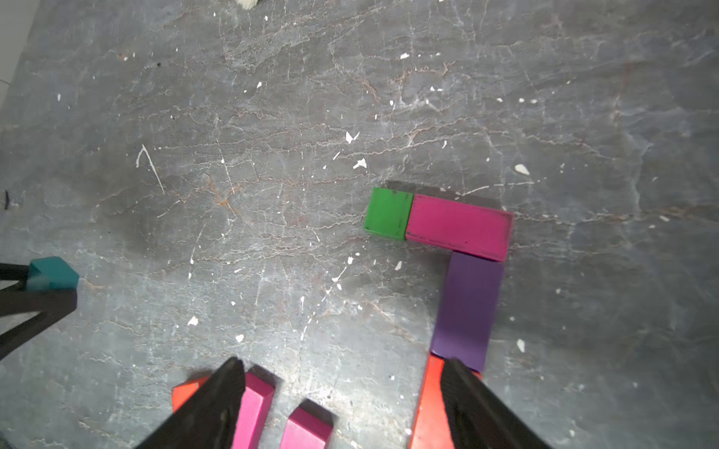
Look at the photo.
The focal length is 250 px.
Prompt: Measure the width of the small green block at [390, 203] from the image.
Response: 1.1 in.

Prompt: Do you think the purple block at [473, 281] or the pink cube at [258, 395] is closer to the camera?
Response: The purple block.

